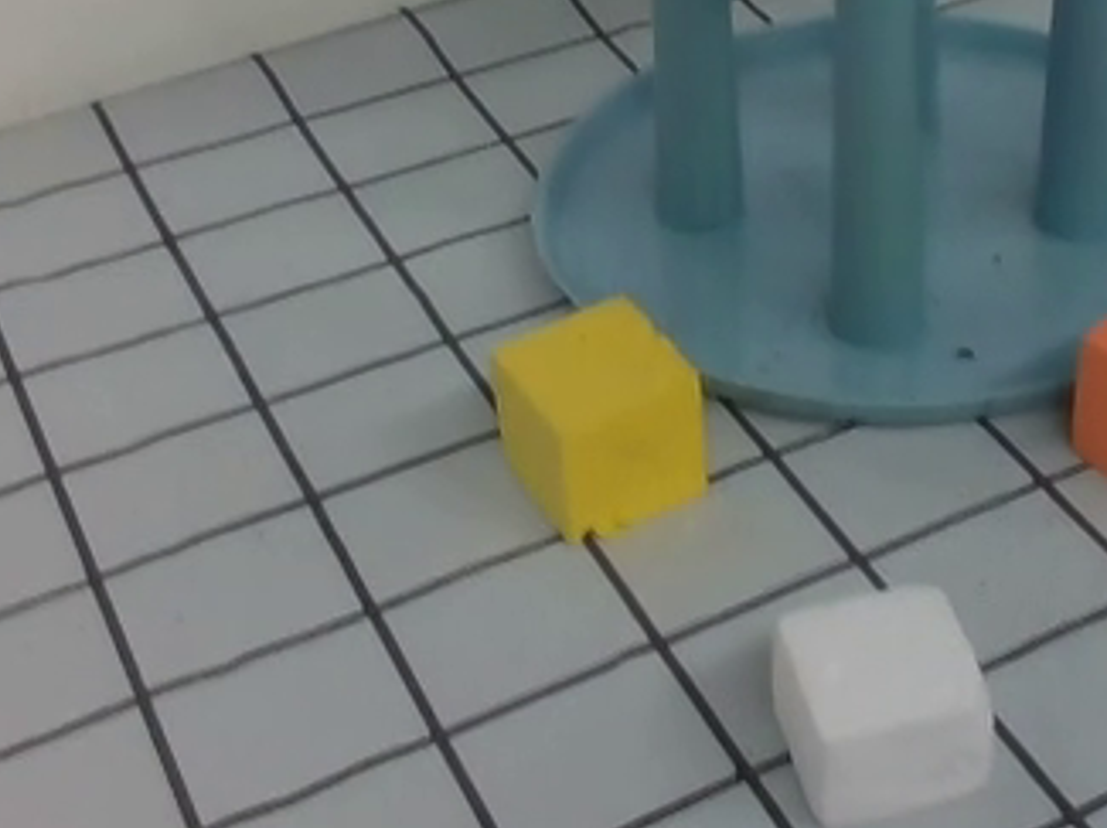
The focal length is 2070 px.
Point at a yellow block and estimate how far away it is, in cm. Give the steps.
Location: (601, 407)
Edges: (560, 321), (648, 520)
Size in pixels = √((648 - 560)² + (520 - 321)²) = 218 px
True size ≈ 4.9 cm
Depth = focal length · true size / size in pixels = 2070 · 4.9 / 218 = 46.5 cm
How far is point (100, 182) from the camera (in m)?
0.608
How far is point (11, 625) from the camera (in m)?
0.461
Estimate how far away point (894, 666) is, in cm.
38.8
